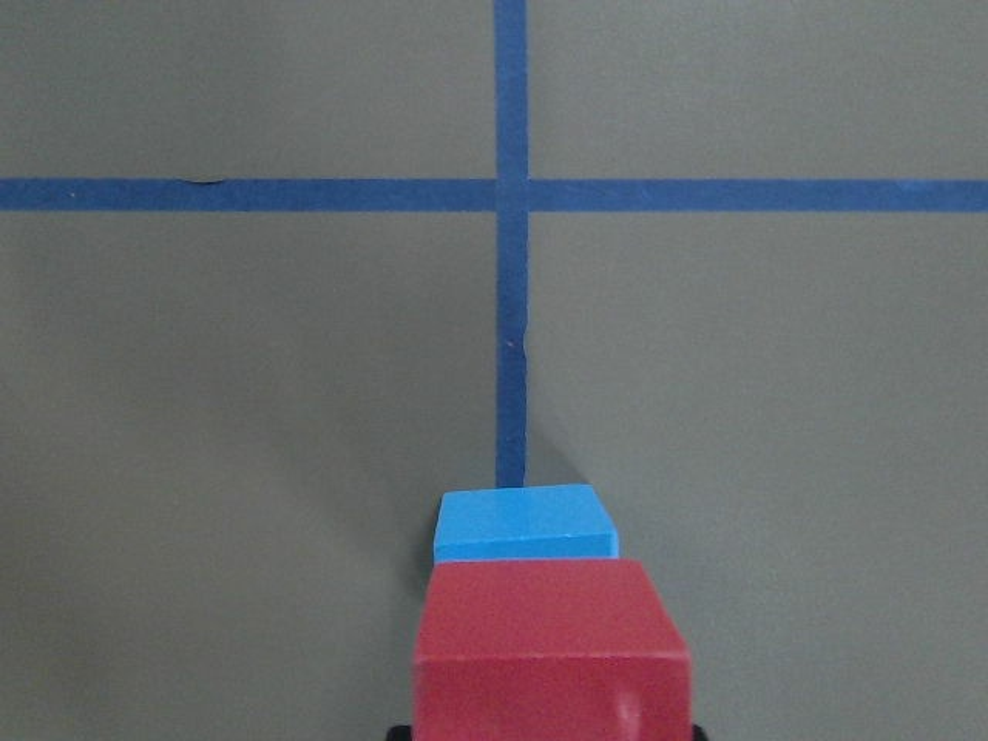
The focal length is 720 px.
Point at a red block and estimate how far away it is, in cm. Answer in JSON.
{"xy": [548, 647], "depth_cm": 13.4}
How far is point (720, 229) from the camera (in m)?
0.229
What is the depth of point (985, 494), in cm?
24.1
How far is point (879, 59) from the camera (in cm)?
22.4
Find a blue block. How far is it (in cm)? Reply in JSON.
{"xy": [527, 527], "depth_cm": 20.0}
